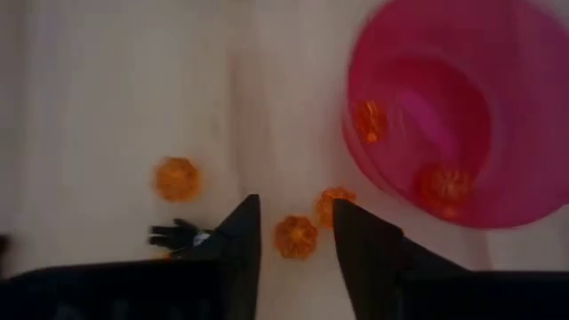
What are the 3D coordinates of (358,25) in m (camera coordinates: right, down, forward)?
(0.046, -0.087, 0.181)

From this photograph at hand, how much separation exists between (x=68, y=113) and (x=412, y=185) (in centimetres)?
19.7

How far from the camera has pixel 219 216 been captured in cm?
15.6

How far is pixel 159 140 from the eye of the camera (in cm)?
16.0

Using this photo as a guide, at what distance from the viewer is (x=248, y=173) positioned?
16.1 centimetres

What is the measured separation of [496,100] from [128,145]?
218 millimetres

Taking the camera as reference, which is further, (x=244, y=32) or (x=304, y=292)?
(x=244, y=32)

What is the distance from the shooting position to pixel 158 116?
0.162 meters

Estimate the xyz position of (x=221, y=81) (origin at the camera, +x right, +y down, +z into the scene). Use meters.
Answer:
(-0.038, -0.048, 0.169)

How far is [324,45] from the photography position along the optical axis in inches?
6.98

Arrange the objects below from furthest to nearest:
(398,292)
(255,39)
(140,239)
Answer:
1. (255,39)
2. (140,239)
3. (398,292)

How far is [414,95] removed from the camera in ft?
0.572

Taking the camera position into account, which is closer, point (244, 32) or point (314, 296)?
point (314, 296)

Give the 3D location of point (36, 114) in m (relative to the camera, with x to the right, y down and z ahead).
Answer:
(-0.138, -0.027, 0.157)

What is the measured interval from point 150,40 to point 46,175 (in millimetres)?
94

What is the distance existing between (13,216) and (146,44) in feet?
0.379

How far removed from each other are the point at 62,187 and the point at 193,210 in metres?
0.070

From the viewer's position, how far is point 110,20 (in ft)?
0.556

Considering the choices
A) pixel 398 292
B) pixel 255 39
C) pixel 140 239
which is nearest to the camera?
pixel 398 292

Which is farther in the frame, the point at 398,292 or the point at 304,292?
the point at 304,292

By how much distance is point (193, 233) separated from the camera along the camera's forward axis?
5.78 inches

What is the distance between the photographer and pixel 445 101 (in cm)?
17.5

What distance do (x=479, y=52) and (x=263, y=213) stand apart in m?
0.160
